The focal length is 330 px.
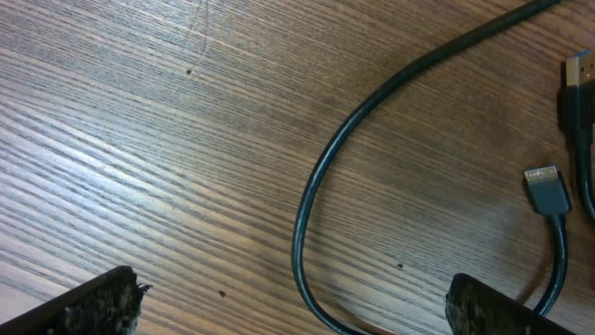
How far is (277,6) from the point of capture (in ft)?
0.446

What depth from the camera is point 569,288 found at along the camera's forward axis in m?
0.184

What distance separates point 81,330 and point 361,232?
131 millimetres

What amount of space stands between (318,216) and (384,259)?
46 millimetres

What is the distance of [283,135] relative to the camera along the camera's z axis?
6.10 inches

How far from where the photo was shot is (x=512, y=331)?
0.068 meters

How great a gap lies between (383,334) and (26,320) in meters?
0.187

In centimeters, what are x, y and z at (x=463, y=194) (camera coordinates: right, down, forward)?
(8.4, 1.4, 16.4)

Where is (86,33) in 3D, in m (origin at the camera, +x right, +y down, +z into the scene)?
(-0.092, -0.058, 0.140)

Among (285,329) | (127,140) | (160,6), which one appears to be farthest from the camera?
(285,329)

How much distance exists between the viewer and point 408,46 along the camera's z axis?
14.0 centimetres

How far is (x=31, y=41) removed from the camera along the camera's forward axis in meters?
0.141

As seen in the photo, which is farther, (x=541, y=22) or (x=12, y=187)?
(x=12, y=187)

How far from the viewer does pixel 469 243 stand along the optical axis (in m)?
0.174

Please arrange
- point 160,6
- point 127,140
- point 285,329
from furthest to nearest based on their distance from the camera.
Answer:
point 285,329, point 127,140, point 160,6

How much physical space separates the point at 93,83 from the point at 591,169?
0.792 feet

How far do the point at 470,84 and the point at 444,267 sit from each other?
0.325 feet

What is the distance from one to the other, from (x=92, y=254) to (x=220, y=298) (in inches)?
2.99

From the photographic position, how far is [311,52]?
0.142 m

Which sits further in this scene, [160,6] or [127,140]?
[127,140]

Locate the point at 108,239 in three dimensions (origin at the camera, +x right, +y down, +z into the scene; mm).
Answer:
(-104, 39, 176)

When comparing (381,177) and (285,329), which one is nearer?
(381,177)

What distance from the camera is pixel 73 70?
146 millimetres
